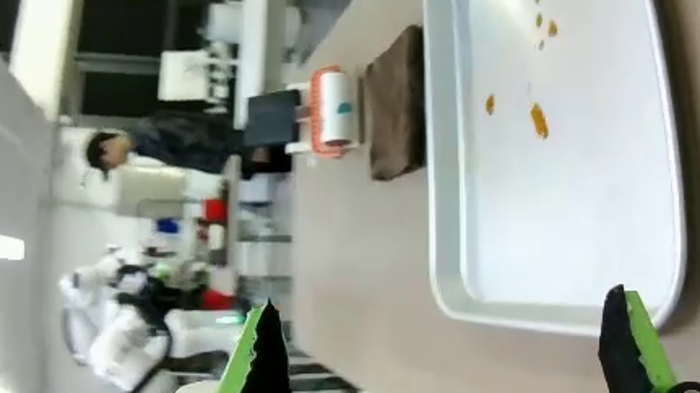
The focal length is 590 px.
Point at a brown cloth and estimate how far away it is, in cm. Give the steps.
Position in the image: (395, 117)
Endpoints: (393, 43), (396, 176)
Apparent span = √((396 - 393)² + (176 - 43)²) = 133 px
True span ≈ 16.4 cm
Distance from the camera = focal length · true span / apparent span = 590 · 16.4 / 133 = 72.8 cm
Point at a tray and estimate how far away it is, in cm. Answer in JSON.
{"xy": [551, 220], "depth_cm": 40.6}
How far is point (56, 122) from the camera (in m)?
5.930
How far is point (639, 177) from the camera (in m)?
0.320
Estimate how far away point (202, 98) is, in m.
5.465
